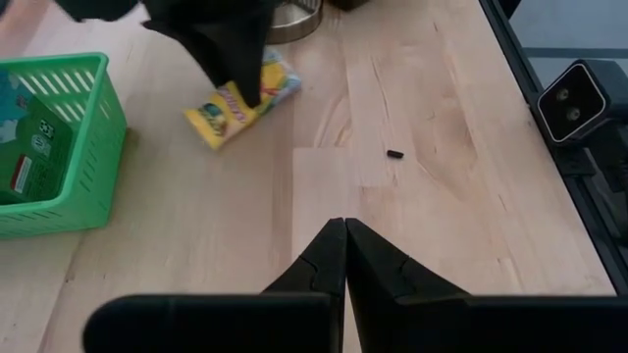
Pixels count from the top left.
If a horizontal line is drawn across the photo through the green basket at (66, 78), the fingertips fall below it.
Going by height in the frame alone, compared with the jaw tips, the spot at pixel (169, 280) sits lower.
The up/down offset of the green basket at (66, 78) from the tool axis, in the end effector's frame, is 0.05 m up.
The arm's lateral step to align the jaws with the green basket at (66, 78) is 0.18 m to the left.
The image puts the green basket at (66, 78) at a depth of 0.22 m.
